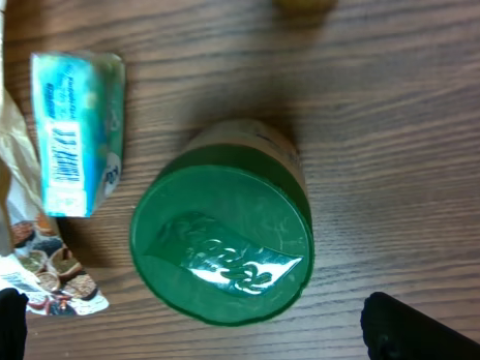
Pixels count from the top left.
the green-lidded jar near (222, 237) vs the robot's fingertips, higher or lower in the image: Higher.
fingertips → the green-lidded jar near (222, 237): 2.7 cm.
